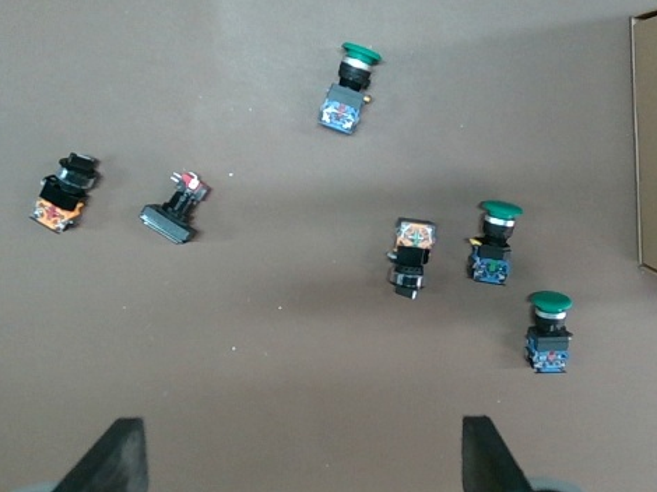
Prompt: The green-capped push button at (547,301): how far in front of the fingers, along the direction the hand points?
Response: About 369 millimetres.

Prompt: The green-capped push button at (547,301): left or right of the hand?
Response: Right, judging by the image.

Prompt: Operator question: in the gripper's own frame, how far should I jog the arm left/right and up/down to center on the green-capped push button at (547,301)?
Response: Move the gripper 223 millimetres to the right and 48 millimetres down.

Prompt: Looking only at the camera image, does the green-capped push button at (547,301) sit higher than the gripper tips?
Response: Yes.

